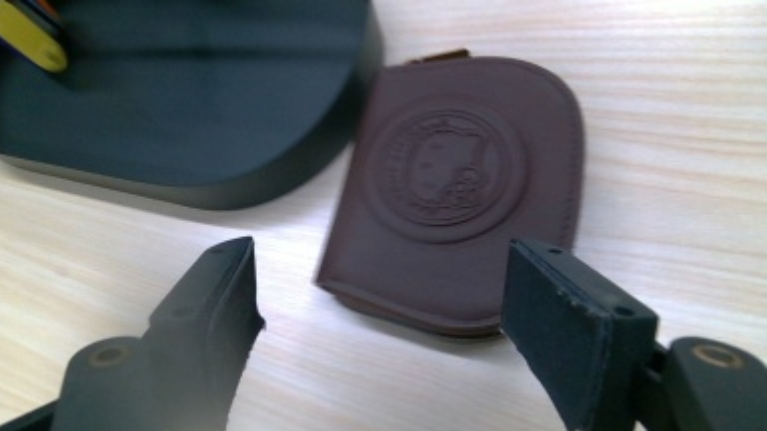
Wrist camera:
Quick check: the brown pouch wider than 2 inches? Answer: yes
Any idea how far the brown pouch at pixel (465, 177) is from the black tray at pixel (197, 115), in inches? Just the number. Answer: 6.1
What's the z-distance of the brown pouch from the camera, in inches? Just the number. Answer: 6.1
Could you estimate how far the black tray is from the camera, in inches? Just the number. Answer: 9.4
